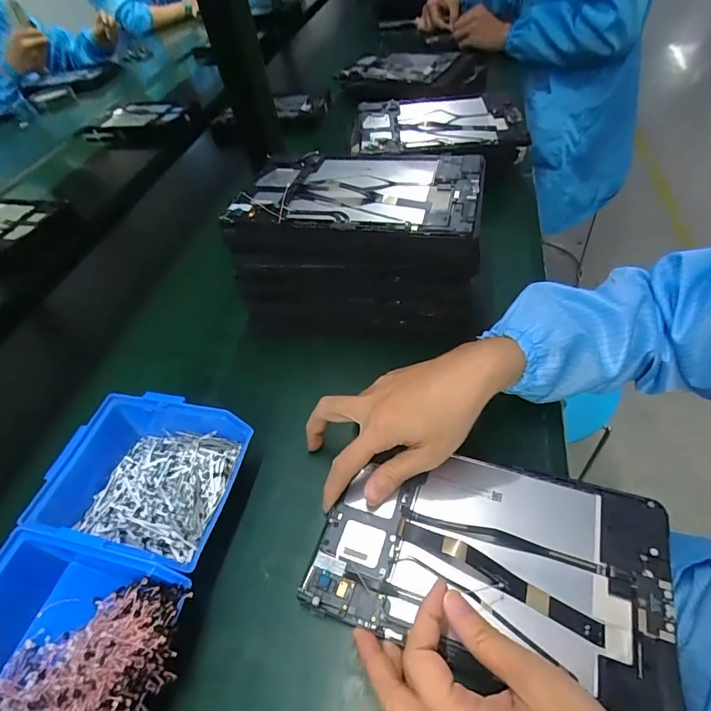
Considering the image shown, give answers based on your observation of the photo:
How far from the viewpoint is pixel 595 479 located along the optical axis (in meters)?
1.066

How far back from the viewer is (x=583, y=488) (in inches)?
13.48

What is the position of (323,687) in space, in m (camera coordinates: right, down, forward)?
(-0.022, 0.222, 0.289)

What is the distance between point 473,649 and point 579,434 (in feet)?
1.689

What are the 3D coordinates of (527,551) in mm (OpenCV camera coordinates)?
(127, 145, 319)

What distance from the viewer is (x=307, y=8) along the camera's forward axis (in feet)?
7.532

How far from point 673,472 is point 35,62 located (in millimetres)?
1880

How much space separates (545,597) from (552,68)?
1063 millimetres

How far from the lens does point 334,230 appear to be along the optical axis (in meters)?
0.389

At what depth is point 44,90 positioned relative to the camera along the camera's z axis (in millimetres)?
1244

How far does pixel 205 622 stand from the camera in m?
0.320

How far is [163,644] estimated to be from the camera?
26.9cm

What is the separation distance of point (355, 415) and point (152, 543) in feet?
0.615

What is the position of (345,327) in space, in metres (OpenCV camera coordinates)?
(-0.011, -0.032, 0.485)

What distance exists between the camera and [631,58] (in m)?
0.846

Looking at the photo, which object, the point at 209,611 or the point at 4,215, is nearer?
the point at 209,611

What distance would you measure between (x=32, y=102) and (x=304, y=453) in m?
1.490

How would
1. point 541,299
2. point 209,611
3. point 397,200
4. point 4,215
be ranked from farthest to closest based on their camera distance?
point 4,215
point 397,200
point 541,299
point 209,611

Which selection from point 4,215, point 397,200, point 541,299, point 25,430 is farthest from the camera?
point 25,430

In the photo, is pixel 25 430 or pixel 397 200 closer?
pixel 397 200

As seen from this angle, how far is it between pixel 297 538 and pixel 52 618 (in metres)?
0.188

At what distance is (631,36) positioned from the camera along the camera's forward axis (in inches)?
31.52

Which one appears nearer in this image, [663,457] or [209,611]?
[209,611]
